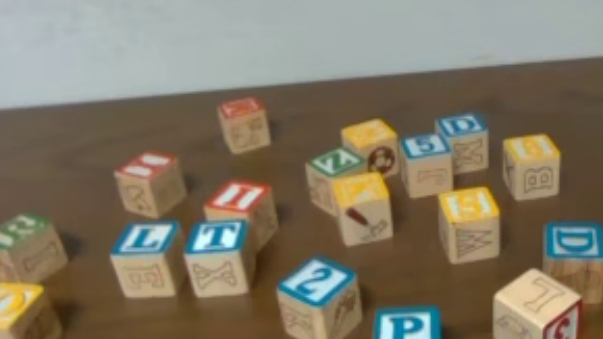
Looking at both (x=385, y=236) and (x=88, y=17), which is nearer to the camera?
(x=385, y=236)

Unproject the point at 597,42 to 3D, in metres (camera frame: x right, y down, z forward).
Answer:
(0.277, -0.119, 0.590)

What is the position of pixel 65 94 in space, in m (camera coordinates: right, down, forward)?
(-0.204, -0.067, 0.653)

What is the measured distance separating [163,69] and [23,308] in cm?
31.8

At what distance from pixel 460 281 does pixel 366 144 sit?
0.122m

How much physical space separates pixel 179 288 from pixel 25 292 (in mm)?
75

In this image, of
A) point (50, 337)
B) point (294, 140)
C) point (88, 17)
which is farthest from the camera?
point (88, 17)

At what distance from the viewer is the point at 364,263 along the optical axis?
392 mm

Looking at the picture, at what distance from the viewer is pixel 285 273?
397 millimetres

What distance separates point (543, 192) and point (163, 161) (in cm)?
24.9

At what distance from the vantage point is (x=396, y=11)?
59.2 cm

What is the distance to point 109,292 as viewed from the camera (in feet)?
1.349

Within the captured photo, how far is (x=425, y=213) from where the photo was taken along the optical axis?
42.4 cm

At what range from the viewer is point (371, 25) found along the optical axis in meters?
0.600

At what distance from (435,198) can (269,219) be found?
107 mm

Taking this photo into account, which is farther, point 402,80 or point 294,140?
point 402,80

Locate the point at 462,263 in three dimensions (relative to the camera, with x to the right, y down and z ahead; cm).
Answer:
(9.2, 5.3, 37.6)

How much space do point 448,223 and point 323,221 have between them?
3.61 inches

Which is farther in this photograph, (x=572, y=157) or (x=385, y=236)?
(x=572, y=157)

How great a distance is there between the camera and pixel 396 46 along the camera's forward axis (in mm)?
609

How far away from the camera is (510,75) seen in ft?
1.907

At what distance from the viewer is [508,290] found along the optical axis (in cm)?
30.8

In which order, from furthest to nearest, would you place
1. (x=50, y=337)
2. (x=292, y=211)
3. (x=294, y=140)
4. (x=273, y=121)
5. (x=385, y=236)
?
1. (x=273, y=121)
2. (x=294, y=140)
3. (x=292, y=211)
4. (x=385, y=236)
5. (x=50, y=337)
